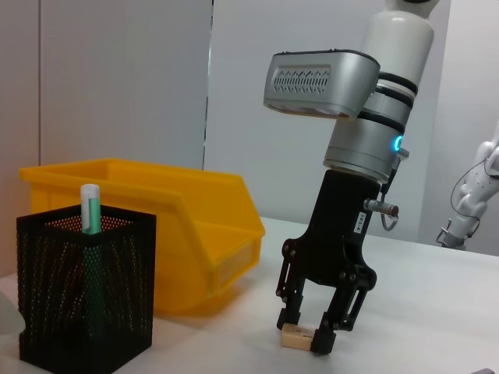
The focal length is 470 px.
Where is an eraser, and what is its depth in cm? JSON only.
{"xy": [299, 336], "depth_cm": 40.3}
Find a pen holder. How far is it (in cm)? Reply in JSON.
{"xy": [85, 288], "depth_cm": 32.2}
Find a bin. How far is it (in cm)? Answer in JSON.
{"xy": [194, 225], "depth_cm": 41.8}
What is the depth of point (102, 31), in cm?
60.4
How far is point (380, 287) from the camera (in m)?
0.564
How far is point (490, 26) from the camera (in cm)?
205.2
